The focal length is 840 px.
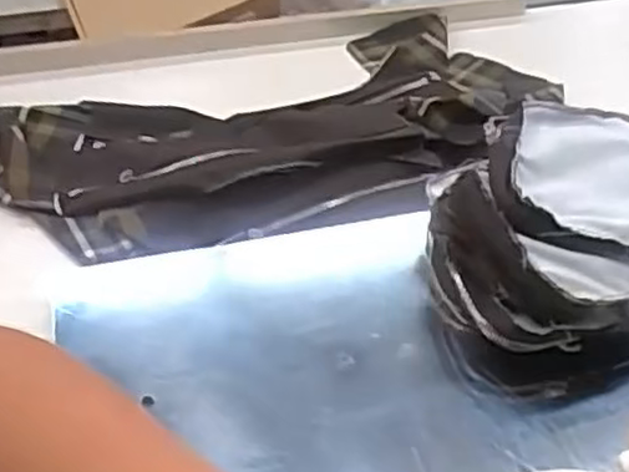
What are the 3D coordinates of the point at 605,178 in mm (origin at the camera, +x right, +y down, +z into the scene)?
(181, -36, 524)

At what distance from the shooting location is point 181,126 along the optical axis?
0.73 m

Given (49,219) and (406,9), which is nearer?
(49,219)

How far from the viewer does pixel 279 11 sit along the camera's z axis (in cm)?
85.6

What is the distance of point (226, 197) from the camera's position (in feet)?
2.01

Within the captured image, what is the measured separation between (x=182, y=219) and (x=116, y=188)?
6.3 centimetres

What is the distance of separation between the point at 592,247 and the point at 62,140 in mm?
425

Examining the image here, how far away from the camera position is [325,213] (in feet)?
2.01

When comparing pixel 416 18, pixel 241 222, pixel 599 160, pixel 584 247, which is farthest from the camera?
pixel 416 18

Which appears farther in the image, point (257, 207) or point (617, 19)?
point (617, 19)

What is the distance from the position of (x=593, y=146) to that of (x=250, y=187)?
239mm

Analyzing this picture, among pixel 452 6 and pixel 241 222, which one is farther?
pixel 452 6

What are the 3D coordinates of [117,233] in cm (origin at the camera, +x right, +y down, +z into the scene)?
(-14.2, -0.2, 60.6)

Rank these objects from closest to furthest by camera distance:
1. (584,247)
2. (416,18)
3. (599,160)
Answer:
(584,247), (599,160), (416,18)

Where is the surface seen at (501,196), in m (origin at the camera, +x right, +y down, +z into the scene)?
(0.110, -0.023, 0.494)

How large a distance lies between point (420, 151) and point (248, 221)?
149mm

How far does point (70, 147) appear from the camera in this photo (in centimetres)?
67.9

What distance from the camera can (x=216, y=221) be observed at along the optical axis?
0.60 metres

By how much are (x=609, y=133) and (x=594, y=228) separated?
0.350ft

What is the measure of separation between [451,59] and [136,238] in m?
0.38

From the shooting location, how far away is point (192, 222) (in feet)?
1.98

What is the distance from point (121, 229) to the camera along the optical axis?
608 mm

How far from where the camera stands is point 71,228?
0.62m
